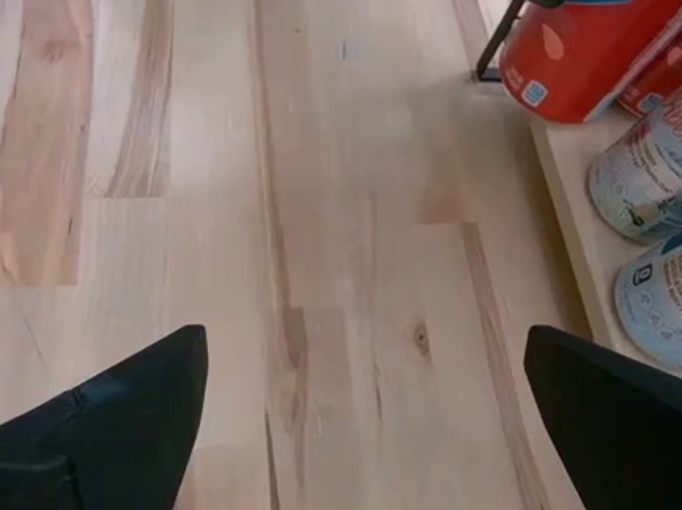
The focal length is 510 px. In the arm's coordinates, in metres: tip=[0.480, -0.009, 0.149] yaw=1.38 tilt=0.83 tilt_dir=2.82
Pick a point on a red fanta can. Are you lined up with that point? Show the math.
Red fanta can: pixel (581, 46)
Spot straight below the gripper: (309, 444)
Offset right in the image ≈ 0.116 m
Offset up in the image ≈ 0.170 m
Image right, in the arm's axes = (cos(yaw), sin(yaw)) = (cos(1.38), sin(1.38)) = (0.190, 0.982)
Image up, in the arm's axes = (-sin(yaw), cos(yaw)) = (-0.982, 0.190)
Move = offset right * image right + offset up * image up = 0.116 * (0.190, 0.982) + 0.170 * (-0.982, 0.190) = (-0.145, 0.146) m
Goal = tip + move = (0.480, -0.009) + (-0.145, 0.146) = (0.335, 0.137) m
Length of the move = sqrt((-0.145)^2 + 0.146^2) = 0.206 m
Lined up (within 0.02 m)? 0.206 >= 0.02, so no
